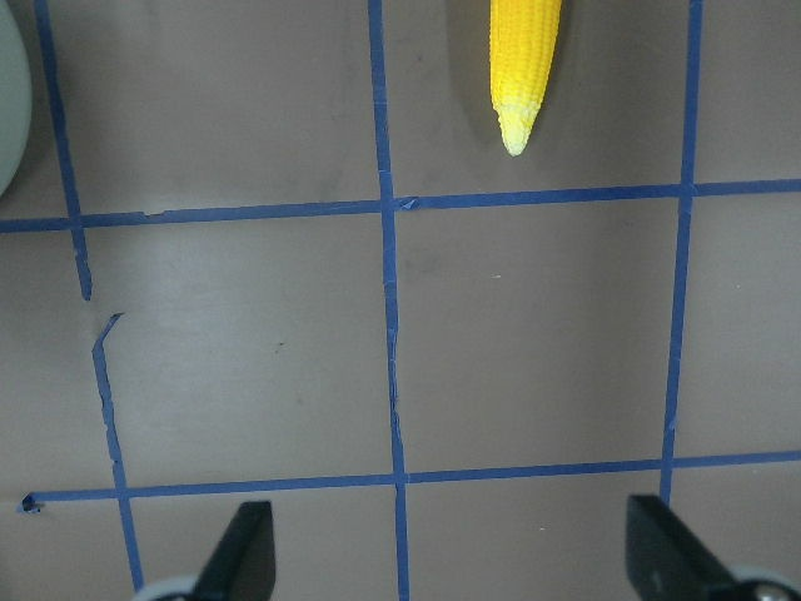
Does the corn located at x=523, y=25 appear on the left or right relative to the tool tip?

right

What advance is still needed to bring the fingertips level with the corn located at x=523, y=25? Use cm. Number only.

25.4

